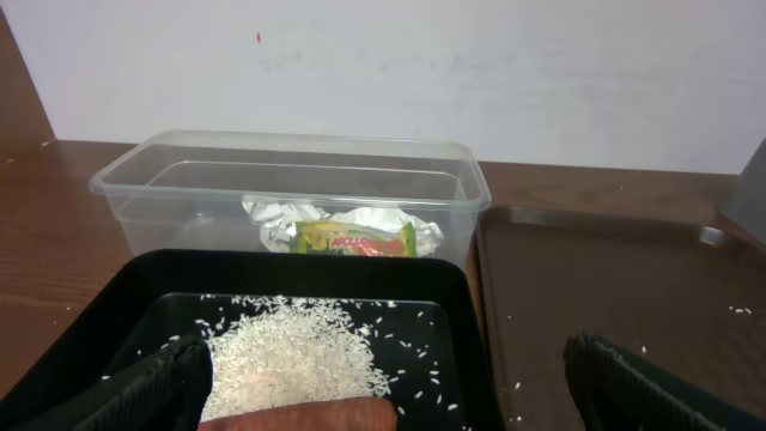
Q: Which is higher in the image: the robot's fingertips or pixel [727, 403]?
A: the robot's fingertips
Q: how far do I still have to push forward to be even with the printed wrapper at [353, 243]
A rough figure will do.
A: 23 cm
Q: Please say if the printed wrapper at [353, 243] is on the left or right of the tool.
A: left
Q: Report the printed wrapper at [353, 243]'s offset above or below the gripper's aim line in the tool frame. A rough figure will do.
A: down by 11 cm
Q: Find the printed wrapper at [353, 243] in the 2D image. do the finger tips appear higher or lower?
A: lower
